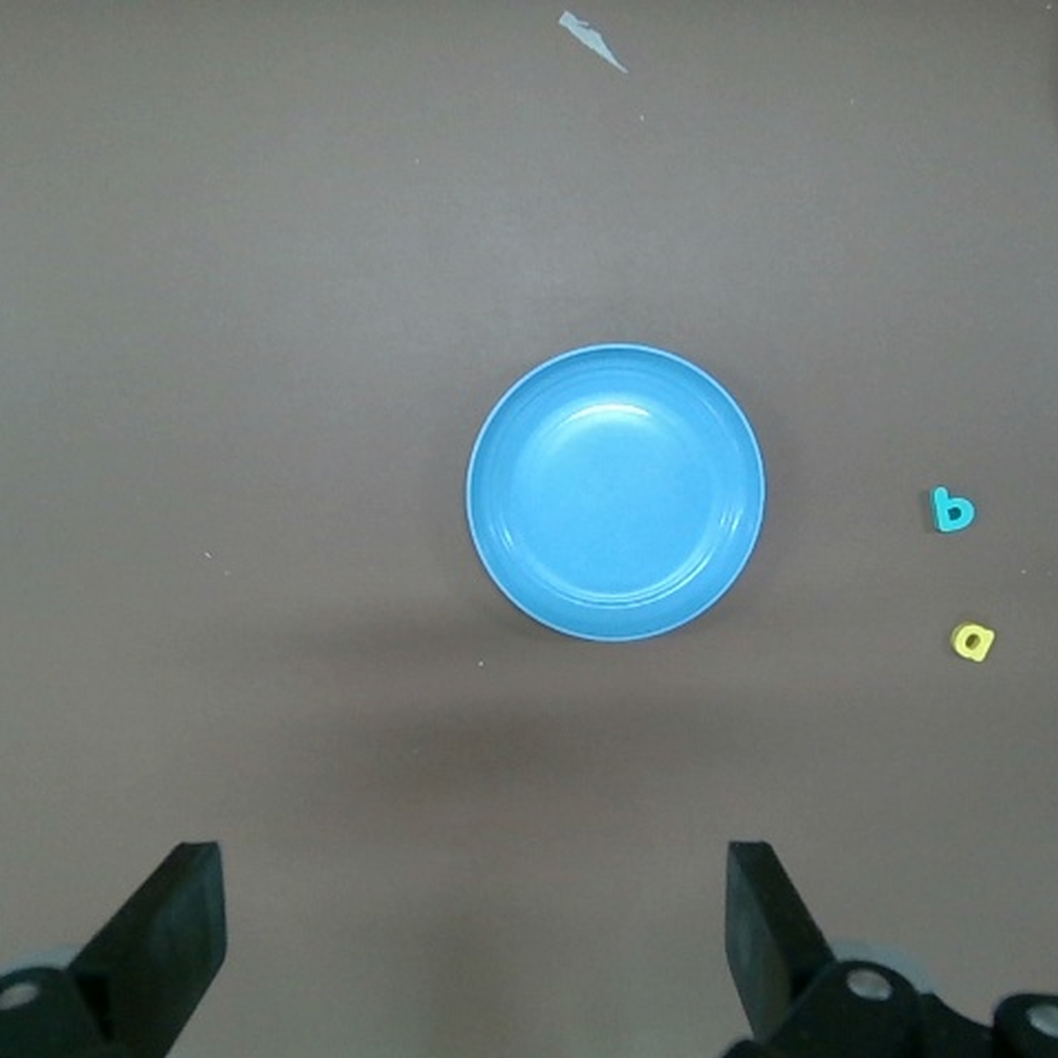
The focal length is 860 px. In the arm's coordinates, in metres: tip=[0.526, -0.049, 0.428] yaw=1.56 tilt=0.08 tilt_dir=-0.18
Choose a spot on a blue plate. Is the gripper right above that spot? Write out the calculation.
Blue plate: pixel (616, 479)
Going straight down, the gripper lands at: (525, 524)
Error right in the image ~ 0.062 m
Error up in the image ~ 0.029 m
Image right, in the arm's axes = (cos(yaw), sin(yaw)) = (cos(1.56), sin(1.56)) = (0.011, 1.000)
Image up, in the arm's axes = (-sin(yaw), cos(yaw)) = (-1.000, 0.011)
Move = error right * image right + error up * image up = 0.062 * (0.011, 1.000) + 0.029 * (-1.000, 0.011) = (-0.028, 0.062) m
New position = tip + move = (0.526, -0.049) + (-0.028, 0.062) = (0.498, 0.013) m
Distance to move = sqrt((-0.028)**2 + 0.062**2) = 0.068 m
Lined up (within 0.02 m)? 0.068 >= 0.02, so no
